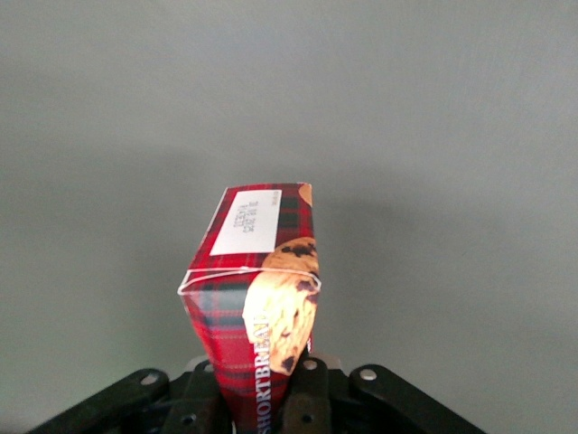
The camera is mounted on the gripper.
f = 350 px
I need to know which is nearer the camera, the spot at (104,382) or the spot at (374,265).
the spot at (374,265)
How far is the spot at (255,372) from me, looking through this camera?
95 mm
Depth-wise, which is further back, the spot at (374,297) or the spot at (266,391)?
the spot at (374,297)
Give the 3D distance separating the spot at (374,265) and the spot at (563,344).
209 mm
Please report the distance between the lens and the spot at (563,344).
346 mm
